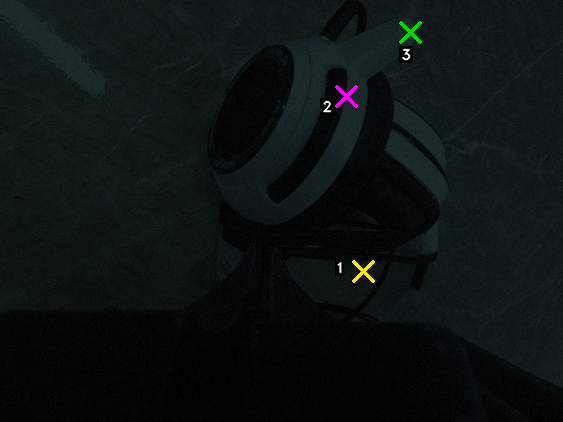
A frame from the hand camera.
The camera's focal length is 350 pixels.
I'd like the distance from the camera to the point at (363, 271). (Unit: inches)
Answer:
11.6
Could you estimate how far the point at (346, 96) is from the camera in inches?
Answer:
5.5
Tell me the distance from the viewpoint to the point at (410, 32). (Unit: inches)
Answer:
5.3
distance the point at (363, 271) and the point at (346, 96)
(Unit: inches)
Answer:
7.3
